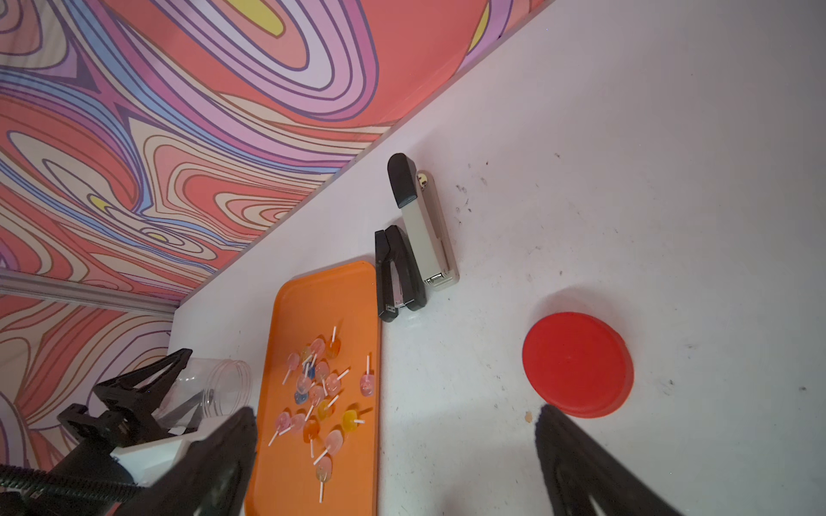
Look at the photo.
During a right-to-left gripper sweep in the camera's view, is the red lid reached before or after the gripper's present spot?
before
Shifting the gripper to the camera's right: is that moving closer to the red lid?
yes
